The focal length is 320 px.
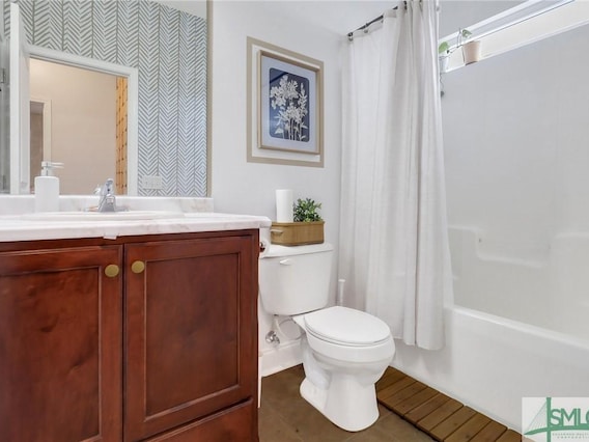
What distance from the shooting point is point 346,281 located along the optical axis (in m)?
2.12

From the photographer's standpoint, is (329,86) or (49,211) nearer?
(49,211)

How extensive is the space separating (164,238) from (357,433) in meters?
1.20

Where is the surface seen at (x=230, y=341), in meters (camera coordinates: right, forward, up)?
(-0.20, 1.02, -0.38)

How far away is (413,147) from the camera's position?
5.39ft

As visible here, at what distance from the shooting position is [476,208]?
2.25 metres

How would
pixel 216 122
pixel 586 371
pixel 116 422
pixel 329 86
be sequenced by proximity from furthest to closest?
pixel 329 86, pixel 216 122, pixel 586 371, pixel 116 422

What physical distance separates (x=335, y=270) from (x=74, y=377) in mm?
1637

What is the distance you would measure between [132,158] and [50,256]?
818mm

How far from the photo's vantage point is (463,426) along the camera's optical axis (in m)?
1.38

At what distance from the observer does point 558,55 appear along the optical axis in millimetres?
1873

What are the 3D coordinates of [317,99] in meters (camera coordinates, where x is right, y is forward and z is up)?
(0.15, 2.04, 0.78)

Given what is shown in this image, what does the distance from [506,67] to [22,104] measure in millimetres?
2636

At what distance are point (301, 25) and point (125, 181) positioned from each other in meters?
1.38

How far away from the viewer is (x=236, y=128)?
1.72 metres

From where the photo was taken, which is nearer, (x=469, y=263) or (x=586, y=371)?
(x=586, y=371)

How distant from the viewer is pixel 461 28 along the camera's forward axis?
2.16 meters

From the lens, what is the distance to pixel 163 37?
1530mm

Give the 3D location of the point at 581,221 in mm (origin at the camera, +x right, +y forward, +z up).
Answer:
(1629, 1809, -3)

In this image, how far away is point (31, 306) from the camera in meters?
0.72

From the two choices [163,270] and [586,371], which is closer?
[163,270]

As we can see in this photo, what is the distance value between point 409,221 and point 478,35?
143 centimetres

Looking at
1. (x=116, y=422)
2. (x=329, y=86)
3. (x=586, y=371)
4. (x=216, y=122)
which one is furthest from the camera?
(x=329, y=86)
